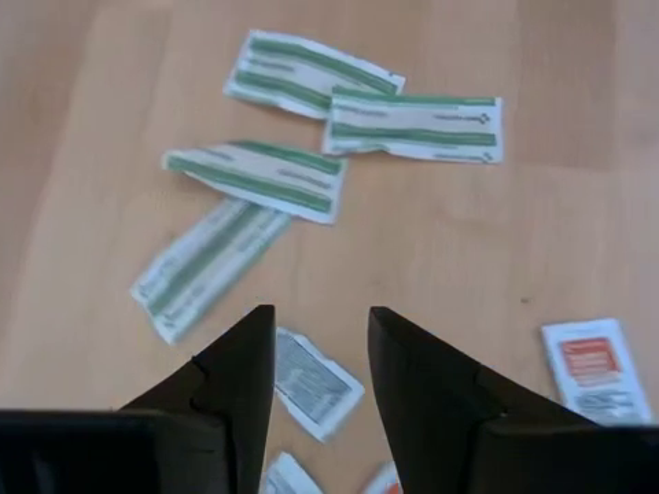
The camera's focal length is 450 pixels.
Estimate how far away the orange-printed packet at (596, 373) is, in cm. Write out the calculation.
Physical size ≈ 3.3 cm
Endpoints: (559, 387), (632, 361)
Size in the image = √((632 - 559)² + (387 - 361)²) = 77 px
Distance = focal length · physical size / size in the image = 450 · 3.3 / 77 = 19.3 cm
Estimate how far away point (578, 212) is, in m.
0.203
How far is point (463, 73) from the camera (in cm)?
22.5
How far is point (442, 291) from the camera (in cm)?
20.1
